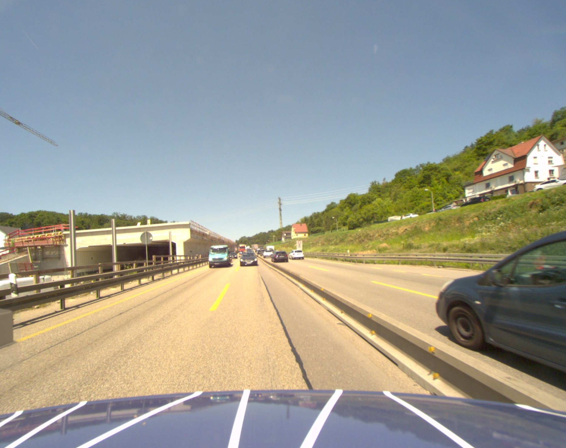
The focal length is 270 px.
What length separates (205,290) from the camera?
1150 cm

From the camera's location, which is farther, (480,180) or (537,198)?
(480,180)

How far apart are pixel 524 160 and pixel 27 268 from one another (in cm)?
8783

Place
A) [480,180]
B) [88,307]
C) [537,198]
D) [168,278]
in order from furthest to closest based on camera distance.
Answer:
[480,180]
[537,198]
[168,278]
[88,307]

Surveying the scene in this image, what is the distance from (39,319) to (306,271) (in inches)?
626

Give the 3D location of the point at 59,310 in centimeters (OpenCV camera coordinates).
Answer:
(-675, 258, 716)

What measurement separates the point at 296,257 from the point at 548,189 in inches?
1243

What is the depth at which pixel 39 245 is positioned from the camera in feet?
116

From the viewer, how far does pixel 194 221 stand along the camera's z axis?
42.1m

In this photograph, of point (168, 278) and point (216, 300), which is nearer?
point (216, 300)

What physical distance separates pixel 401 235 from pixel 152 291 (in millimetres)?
50123

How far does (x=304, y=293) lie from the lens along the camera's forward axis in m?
9.46

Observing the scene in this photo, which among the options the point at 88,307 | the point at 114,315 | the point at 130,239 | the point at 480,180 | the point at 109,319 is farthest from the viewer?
the point at 480,180

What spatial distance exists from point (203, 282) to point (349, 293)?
8327 mm

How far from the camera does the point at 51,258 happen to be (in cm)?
3643

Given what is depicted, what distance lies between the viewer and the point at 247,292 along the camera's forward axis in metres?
10.6

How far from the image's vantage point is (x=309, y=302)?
8.52m

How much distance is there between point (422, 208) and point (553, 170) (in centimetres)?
2612

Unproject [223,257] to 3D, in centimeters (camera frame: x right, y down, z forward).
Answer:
(-598, 335, 2615)

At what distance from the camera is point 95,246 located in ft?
133

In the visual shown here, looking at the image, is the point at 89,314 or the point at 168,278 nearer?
the point at 89,314

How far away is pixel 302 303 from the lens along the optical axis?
8317mm

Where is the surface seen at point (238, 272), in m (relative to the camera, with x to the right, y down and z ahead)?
(-3.56, 3.77, 20.68)
